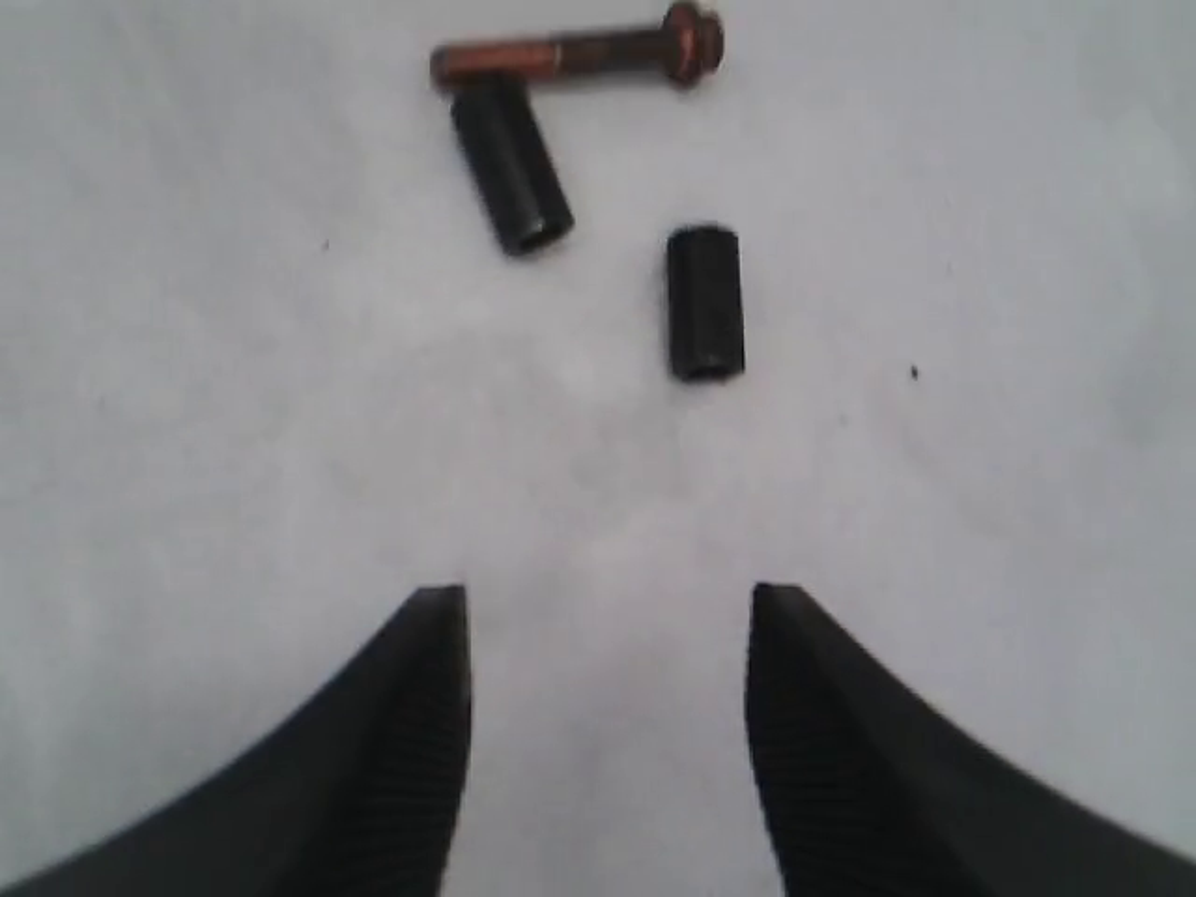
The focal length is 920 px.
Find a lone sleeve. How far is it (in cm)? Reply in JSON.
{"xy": [709, 305], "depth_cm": 22.1}
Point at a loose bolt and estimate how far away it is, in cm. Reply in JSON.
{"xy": [582, 49], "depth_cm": 22.3}
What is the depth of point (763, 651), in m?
0.109
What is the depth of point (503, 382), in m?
0.211
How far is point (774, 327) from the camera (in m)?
0.246
